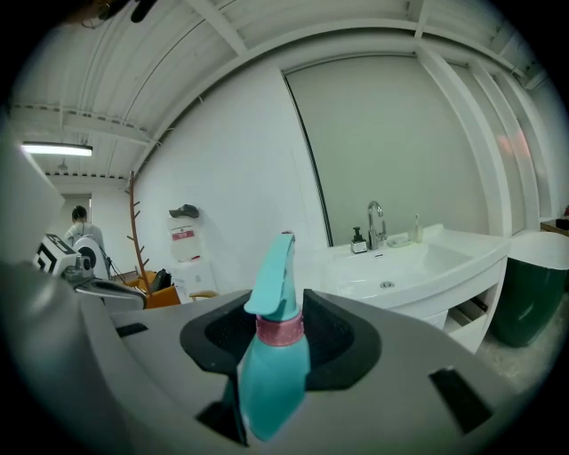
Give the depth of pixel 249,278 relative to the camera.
1021 mm
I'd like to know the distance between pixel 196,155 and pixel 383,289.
1845 mm
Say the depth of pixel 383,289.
513 mm
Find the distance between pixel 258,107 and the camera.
908 mm
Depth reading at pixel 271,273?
80 mm
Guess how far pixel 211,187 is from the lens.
1103 mm
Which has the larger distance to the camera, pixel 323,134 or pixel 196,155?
pixel 196,155
